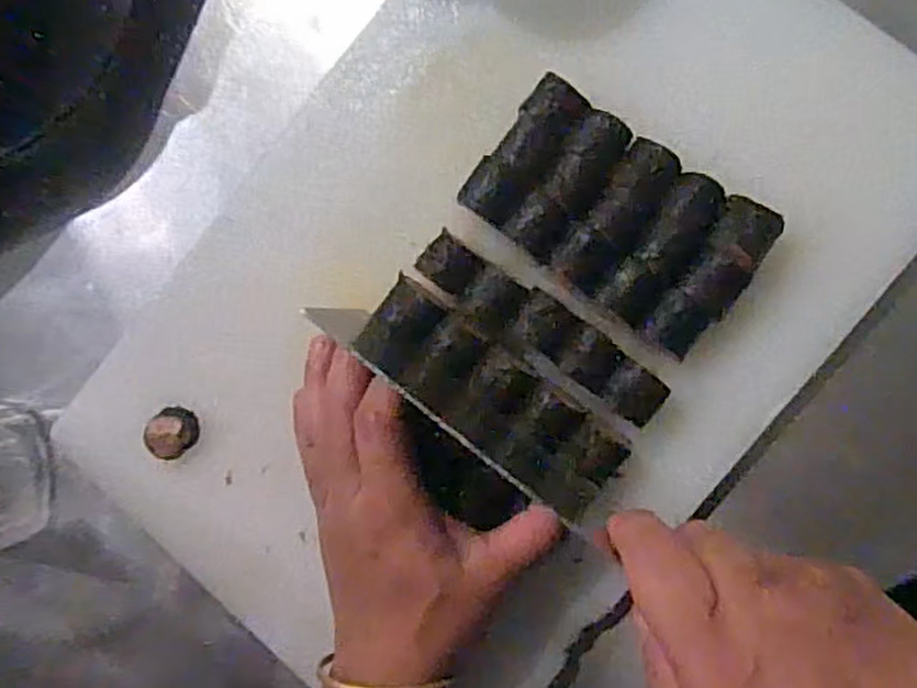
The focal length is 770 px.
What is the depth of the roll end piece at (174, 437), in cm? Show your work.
Edge pixels: (142, 433), (200, 433)
Real size ≈ 3.3 cm
Apparent size = 200 − 142 = 58 px
Depth = focal length × real size / apparent size = 770 × 3.3 / 58 = 43.8 cm
